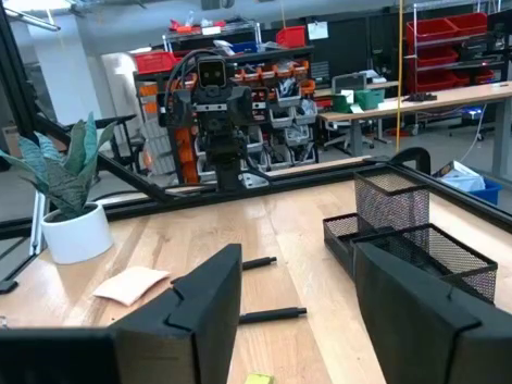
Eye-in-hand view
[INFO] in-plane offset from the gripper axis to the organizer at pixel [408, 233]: 0.16 m to the right, 0.13 m down
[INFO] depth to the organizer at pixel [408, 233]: 0.41 m
